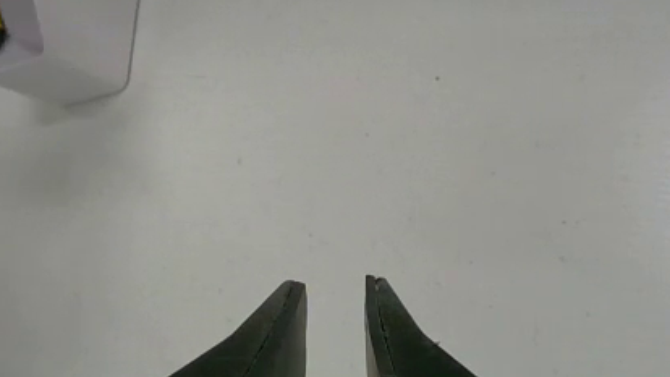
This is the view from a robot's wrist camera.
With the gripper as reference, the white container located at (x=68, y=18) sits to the left.
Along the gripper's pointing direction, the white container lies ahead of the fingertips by thirty-one centimetres.
